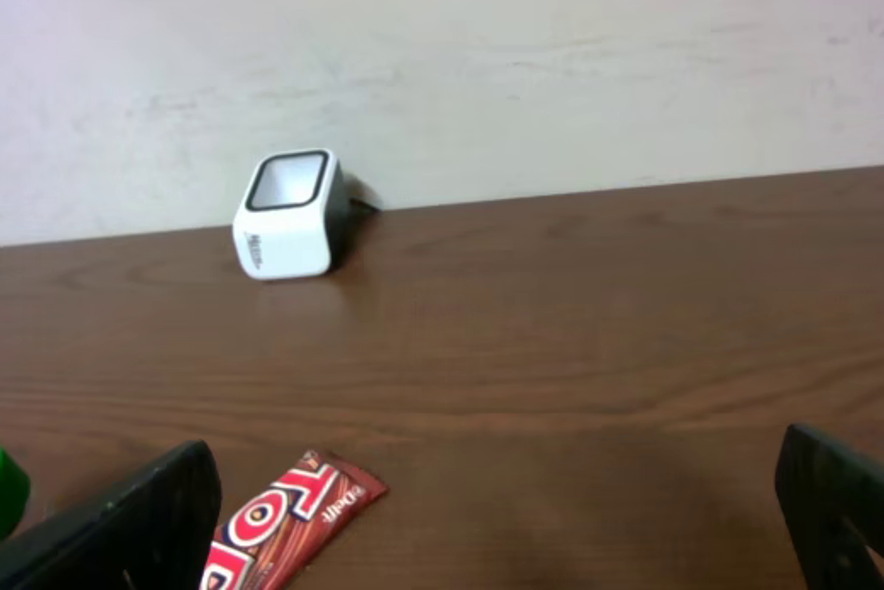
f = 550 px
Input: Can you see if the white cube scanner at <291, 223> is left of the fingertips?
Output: Yes
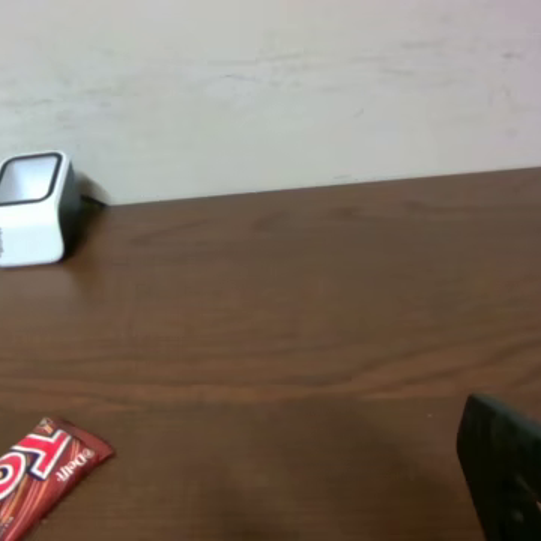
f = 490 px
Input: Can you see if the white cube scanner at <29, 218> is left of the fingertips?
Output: Yes
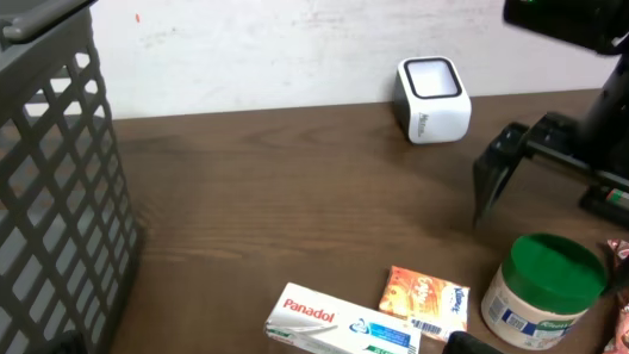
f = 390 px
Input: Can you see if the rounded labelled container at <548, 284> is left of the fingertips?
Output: No
